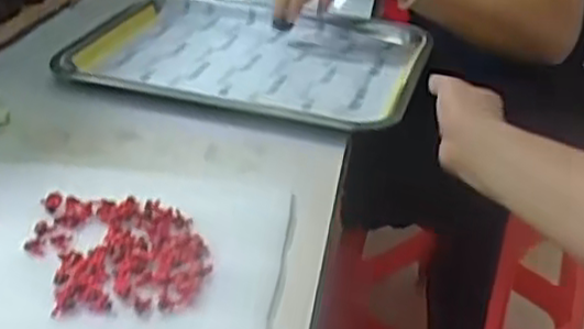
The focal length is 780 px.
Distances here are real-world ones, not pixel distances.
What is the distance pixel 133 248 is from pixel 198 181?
4.07 inches

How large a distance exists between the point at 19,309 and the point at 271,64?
1.369 ft

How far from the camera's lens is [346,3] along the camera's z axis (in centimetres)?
90.3

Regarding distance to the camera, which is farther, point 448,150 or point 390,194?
point 390,194

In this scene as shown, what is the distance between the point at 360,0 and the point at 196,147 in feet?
1.116

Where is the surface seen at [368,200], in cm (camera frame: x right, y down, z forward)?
(11.2, 5.3, 113.8)

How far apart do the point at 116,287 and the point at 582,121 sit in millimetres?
870

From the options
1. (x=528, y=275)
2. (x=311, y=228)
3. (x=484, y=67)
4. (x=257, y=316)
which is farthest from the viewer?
(x=528, y=275)

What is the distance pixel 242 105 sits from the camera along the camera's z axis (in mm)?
718

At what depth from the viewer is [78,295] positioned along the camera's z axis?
1.609ft

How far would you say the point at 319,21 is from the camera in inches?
35.52

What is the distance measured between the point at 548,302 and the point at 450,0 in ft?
2.675

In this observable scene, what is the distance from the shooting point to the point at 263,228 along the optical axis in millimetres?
577

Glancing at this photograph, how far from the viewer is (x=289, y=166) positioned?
65.3 centimetres

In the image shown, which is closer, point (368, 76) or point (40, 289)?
point (40, 289)

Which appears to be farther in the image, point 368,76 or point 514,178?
point 368,76

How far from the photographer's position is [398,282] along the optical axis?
1691 mm

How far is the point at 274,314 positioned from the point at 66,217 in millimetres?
177

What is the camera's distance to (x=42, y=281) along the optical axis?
0.504m

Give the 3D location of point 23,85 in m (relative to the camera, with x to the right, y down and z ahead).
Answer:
(-0.255, -0.075, 0.745)

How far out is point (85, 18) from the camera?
0.884m

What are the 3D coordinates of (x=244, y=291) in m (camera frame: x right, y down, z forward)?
(-0.031, 0.082, 0.508)

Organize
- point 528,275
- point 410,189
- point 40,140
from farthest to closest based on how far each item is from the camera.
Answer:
point 528,275, point 410,189, point 40,140
